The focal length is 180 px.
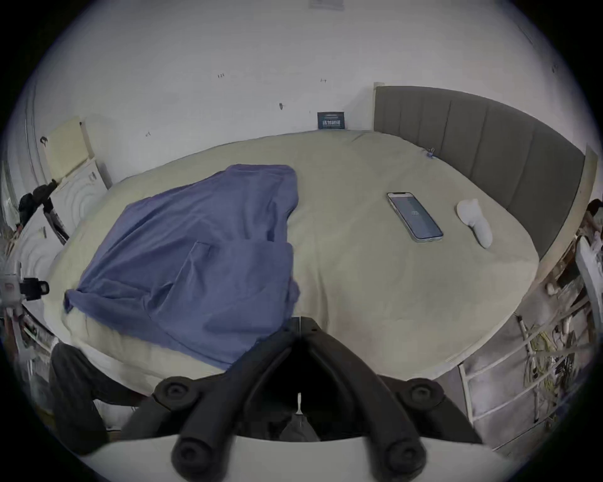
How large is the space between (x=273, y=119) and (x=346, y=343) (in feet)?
3.91

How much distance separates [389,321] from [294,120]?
117.4 cm

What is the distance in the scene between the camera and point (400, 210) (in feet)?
1.06

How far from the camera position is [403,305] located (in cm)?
19.6

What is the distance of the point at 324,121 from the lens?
982 millimetres

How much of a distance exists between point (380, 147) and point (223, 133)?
37.44 inches

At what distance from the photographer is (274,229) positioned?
0.30 metres

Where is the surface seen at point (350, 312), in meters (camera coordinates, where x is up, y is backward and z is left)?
(-0.086, -0.199, -0.059)

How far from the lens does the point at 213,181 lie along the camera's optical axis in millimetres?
419

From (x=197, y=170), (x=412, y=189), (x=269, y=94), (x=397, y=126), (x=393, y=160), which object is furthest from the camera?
(x=269, y=94)

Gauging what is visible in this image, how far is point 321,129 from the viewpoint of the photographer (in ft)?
3.31

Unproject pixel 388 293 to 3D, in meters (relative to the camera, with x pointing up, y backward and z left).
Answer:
(-0.068, -0.210, -0.114)

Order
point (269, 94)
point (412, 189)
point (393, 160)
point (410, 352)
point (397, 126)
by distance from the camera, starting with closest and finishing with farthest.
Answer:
1. point (410, 352)
2. point (412, 189)
3. point (393, 160)
4. point (397, 126)
5. point (269, 94)

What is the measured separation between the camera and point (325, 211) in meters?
0.34

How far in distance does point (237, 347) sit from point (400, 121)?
100.2 centimetres

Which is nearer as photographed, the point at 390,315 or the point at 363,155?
the point at 390,315

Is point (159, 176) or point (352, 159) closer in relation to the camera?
point (352, 159)

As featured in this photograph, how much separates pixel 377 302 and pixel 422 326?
68mm

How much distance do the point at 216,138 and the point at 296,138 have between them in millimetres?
580

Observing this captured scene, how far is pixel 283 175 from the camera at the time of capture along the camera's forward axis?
423 mm

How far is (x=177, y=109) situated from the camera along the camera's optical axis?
75.9cm

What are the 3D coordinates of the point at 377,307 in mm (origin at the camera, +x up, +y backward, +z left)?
(-82, -200, -95)
